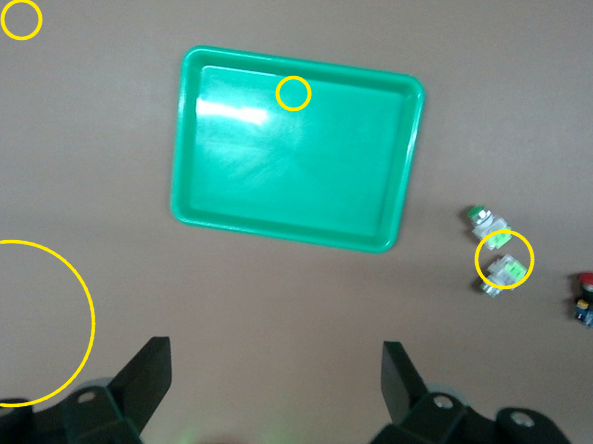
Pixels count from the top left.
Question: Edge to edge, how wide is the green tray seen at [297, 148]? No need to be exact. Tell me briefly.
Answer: Around 34 centimeters across.

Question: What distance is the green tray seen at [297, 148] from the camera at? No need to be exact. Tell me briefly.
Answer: It's roughly 53 centimeters from the lens.

